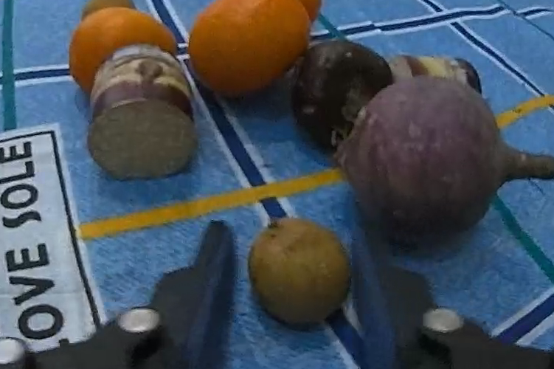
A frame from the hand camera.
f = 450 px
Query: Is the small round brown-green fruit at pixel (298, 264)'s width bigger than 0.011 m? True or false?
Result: True
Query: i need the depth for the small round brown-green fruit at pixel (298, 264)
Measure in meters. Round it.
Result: ~0.10 m
